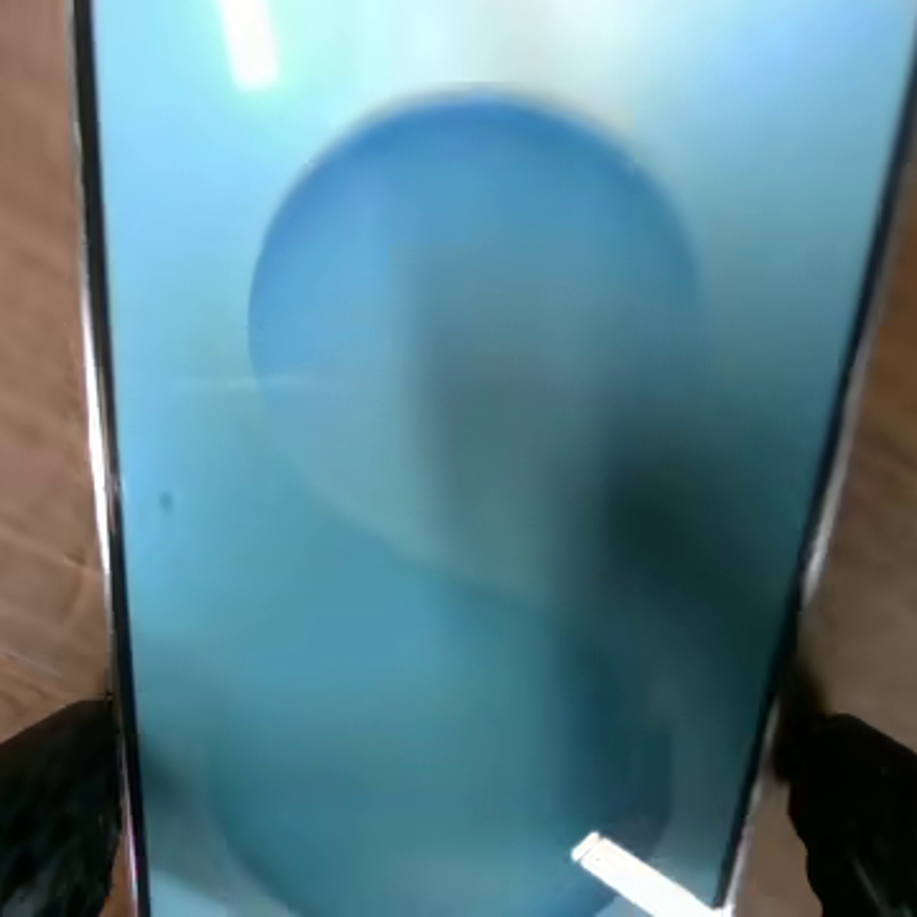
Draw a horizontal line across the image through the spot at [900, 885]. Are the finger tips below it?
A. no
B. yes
A. no
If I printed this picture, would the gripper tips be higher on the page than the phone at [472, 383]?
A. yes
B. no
B. no
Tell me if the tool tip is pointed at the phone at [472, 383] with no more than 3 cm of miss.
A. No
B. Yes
A. No
